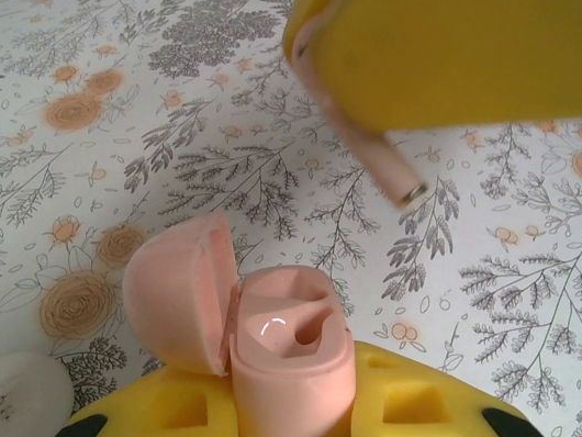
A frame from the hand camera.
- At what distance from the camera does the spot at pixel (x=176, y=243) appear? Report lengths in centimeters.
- Around 7.1 centimeters
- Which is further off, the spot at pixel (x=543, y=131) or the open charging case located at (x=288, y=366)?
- The spot at pixel (x=543, y=131)
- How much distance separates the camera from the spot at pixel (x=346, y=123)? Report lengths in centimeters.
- Around 6.1 centimeters
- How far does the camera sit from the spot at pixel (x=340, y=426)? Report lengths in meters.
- Around 0.064 meters
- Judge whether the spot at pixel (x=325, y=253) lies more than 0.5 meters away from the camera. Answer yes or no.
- No
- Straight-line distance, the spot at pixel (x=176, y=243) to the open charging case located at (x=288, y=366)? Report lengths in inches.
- Around 1.1 inches
